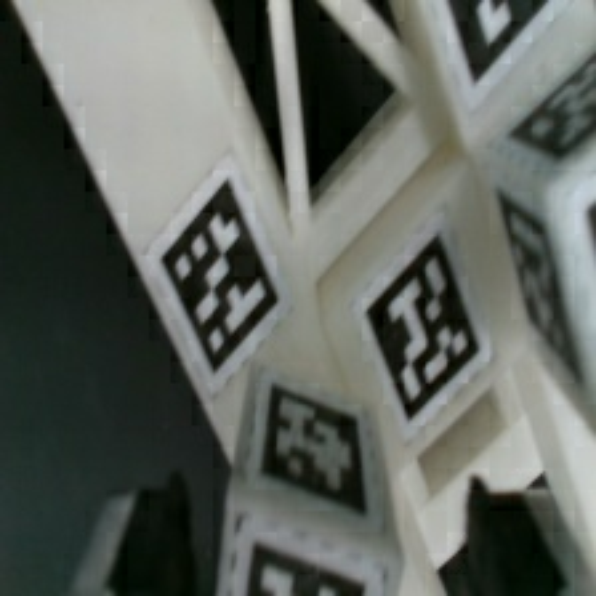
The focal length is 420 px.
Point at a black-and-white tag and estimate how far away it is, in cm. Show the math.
Location: (216, 267)
Edges: (167, 297), (273, 254)
Size in the image = √((273 − 167)² + (297 − 254)²) = 114 px
True size ≈ 2.6 cm
Depth = focal length × true size / size in the image = 420 × 2.6 / 114 = 9.6 cm
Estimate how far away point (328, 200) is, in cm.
10.6
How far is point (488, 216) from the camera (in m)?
0.096
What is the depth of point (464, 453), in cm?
19.8
